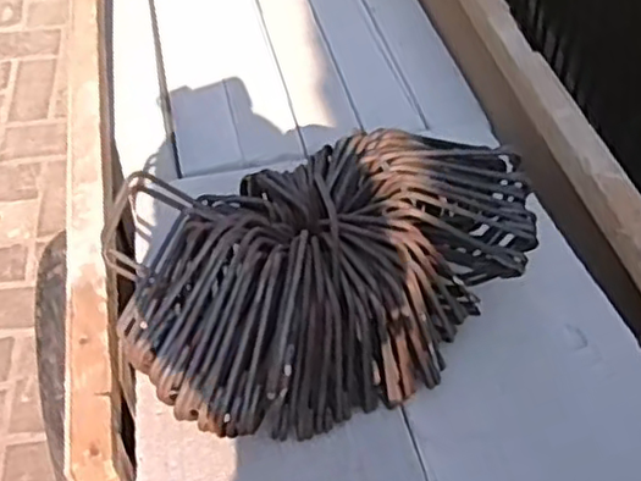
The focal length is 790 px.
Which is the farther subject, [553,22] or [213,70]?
[553,22]

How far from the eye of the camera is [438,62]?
1.024 meters

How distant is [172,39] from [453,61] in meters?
0.384

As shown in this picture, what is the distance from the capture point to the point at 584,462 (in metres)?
0.540

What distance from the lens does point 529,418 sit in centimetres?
57.4

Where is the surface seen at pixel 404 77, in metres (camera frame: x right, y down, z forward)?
(0.109, -0.212, 1.012)

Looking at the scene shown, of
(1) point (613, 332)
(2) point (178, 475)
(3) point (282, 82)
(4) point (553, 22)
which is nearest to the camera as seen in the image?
(2) point (178, 475)

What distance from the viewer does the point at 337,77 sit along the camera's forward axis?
1025mm

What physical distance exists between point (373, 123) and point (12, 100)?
1152 millimetres

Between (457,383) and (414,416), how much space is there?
0.045m

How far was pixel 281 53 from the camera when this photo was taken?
1060mm

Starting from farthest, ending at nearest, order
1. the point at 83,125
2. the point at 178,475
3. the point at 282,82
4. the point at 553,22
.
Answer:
1. the point at 553,22
2. the point at 282,82
3. the point at 83,125
4. the point at 178,475

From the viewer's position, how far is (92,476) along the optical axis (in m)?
0.528

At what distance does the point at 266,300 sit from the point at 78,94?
0.384 m

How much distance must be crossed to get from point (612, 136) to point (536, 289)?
2.048 feet

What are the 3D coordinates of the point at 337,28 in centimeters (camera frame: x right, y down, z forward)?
(2.4, -29.8, 109.7)

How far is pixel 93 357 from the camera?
1.897 feet

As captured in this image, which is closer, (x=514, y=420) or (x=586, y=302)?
(x=514, y=420)

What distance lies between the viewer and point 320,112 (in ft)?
3.203

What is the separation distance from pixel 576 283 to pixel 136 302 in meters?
0.373

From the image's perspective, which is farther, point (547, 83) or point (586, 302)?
point (547, 83)

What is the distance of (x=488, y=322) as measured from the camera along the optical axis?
654 mm

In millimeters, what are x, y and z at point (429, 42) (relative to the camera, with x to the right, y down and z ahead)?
(147, -269, 1055)
